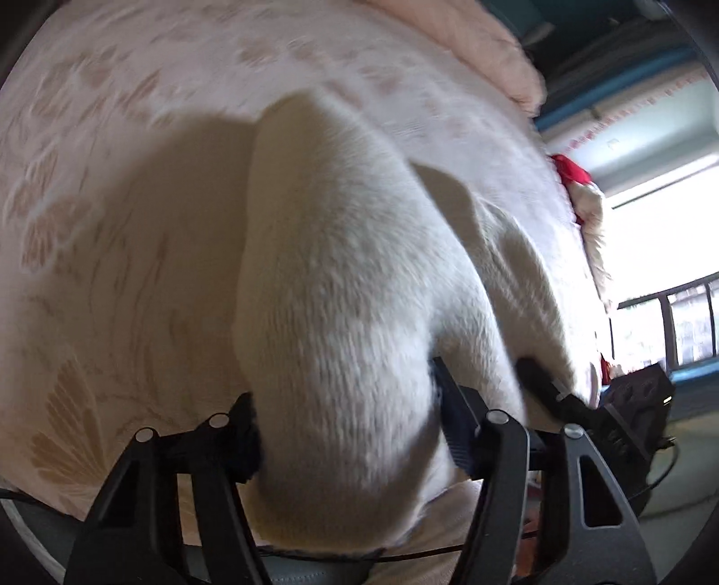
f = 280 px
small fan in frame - nope
cream knit sweater position in the image - (341, 288)
the point at (533, 174) depth - 25.4 in
